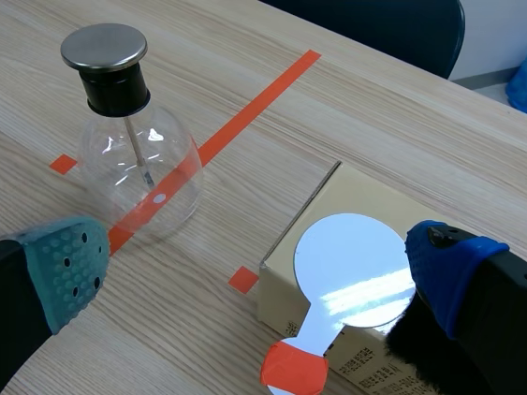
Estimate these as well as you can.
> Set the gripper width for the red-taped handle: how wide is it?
2.0 centimetres
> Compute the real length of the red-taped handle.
3.1 centimetres
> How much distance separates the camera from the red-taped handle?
17.5 centimetres
